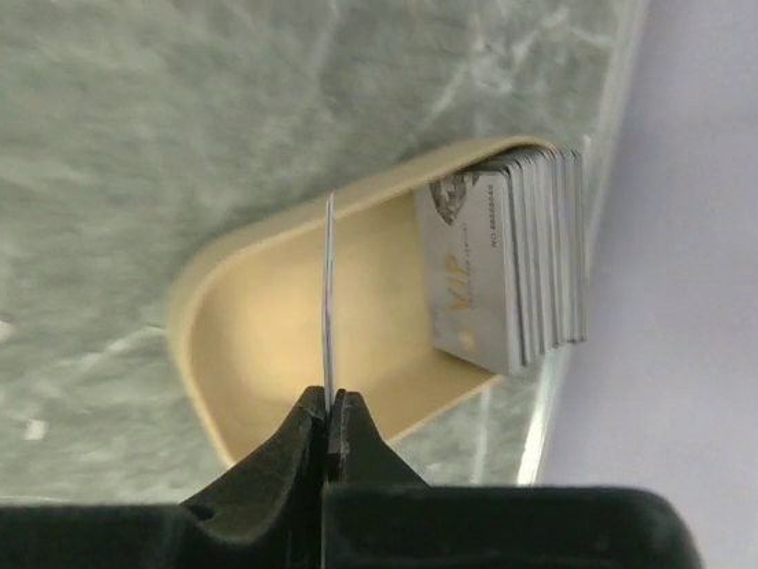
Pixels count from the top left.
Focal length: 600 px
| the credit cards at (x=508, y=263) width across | 6.9 cm |
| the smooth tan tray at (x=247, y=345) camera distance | 25.3 cm |
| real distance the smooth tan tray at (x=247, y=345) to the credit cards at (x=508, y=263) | 11.3 cm |
